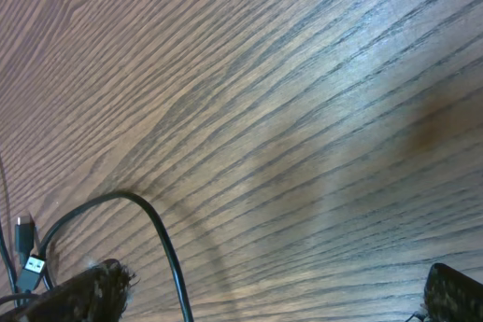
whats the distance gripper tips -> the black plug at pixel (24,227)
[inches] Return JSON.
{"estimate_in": 11.1}
